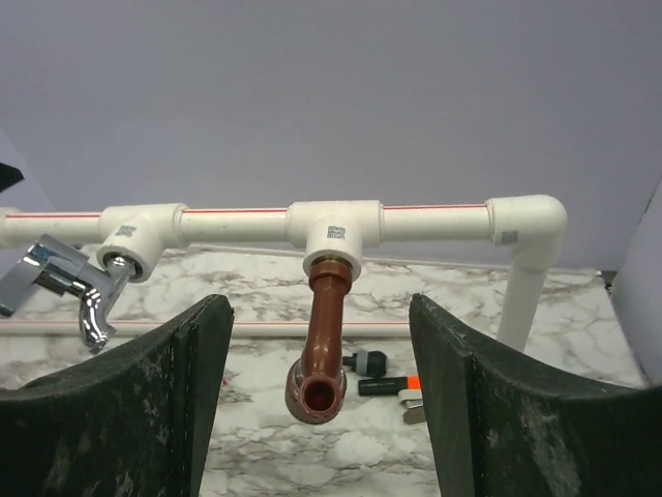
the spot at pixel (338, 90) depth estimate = 62 centimeters.
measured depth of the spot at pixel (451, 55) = 56 centimeters.
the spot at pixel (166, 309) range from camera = 77 centimeters.
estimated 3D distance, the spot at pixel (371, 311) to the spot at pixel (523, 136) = 37 centimeters.
